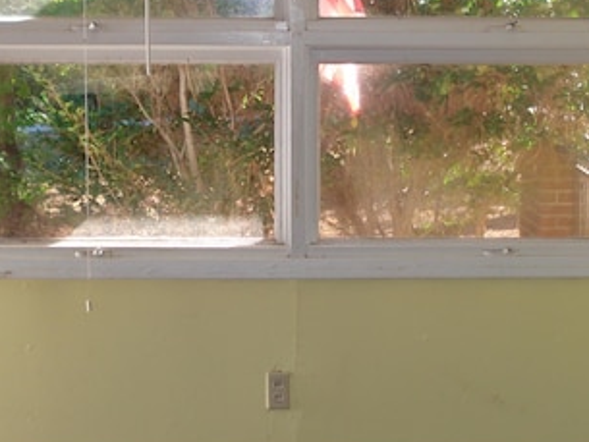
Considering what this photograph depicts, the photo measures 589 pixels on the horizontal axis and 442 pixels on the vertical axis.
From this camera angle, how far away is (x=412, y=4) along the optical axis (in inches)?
125

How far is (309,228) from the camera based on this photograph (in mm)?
3257

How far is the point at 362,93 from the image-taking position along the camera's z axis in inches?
126

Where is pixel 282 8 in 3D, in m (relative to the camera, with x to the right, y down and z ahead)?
(-0.03, -0.62, 3.14)

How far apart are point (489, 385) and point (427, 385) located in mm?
185

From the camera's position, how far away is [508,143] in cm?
325

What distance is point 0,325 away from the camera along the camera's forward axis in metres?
3.28

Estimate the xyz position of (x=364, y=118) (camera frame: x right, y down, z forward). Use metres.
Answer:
(0.21, -0.30, 3.23)

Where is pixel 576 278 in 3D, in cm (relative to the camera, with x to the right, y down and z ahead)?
(84, 17, 328)

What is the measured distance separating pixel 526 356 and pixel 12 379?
153 cm

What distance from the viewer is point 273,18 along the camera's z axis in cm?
315

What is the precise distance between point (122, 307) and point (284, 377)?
52 cm

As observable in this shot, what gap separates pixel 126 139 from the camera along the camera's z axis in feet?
10.6

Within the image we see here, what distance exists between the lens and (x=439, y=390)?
332 centimetres

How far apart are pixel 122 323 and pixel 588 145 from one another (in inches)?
58.5

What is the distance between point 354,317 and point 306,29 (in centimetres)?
86

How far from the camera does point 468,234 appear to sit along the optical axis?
3.31 m

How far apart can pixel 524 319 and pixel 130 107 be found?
52.4 inches
